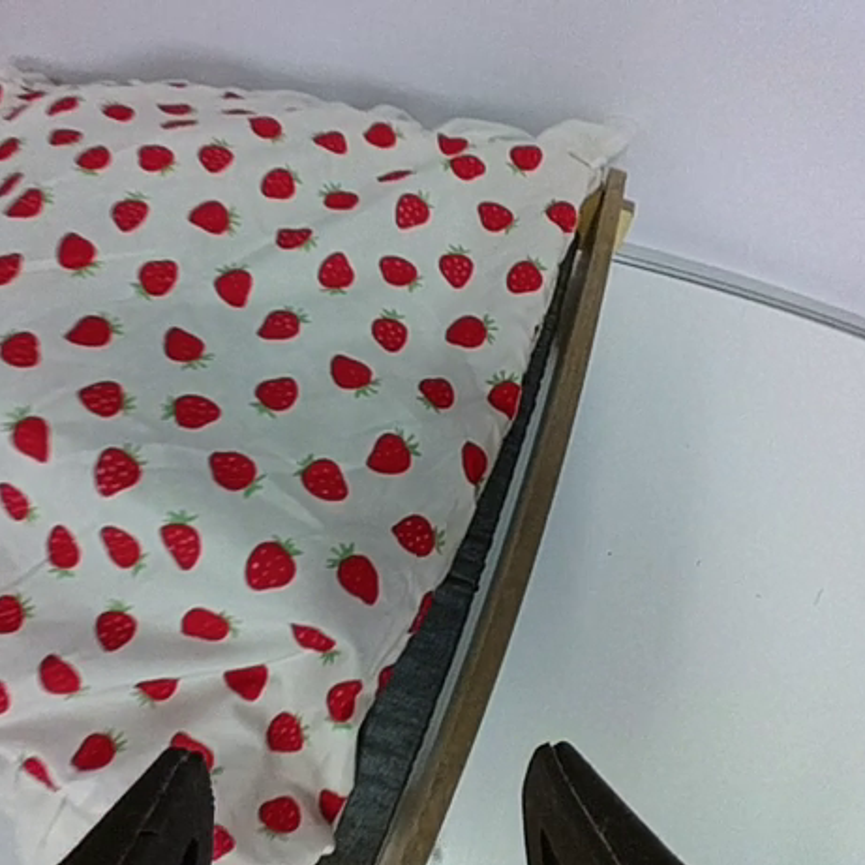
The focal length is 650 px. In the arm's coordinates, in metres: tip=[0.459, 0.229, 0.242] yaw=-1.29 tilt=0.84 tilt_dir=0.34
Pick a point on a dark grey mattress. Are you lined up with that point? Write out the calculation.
Dark grey mattress: pixel (393, 732)
Where the gripper would land if it went straight down: (401, 731)
Error right in the picture ≈ -0.003 m
Error up in the picture ≈ -0.001 m
Picture right, in the arm's axes = (cos(yaw), sin(yaw)) = (cos(-1.29), sin(-1.29)) = (0.277, -0.961)
Picture up, in the arm's axes = (-sin(yaw), cos(yaw)) = (0.961, 0.277)
Move = error right × picture right + error up × picture up = -0.003 × (0.277, -0.961) + (-0.001) × (0.961, 0.277) = (-0.002, 0.003) m
New position = tip + move = (0.459, 0.229) + (-0.002, 0.003) = (0.457, 0.232) m
Distance to move = √((-0.002)² + 0.003²) = 0.004 m
Lined up (within 0.02 m)? 0.004 < 0.02, so yes
